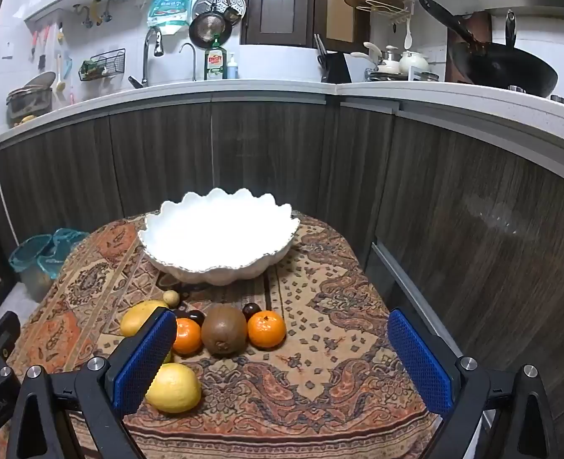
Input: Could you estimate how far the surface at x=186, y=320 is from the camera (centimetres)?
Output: about 28.7 centimetres
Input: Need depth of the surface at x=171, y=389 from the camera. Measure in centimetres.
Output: about 20.0 centimetres
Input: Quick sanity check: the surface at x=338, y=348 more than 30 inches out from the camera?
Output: no
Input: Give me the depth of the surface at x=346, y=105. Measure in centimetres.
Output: about 76.3 centimetres
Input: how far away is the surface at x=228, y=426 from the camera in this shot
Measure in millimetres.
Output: about 199 millimetres
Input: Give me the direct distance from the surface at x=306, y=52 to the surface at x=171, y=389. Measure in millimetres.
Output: about 1537 millimetres
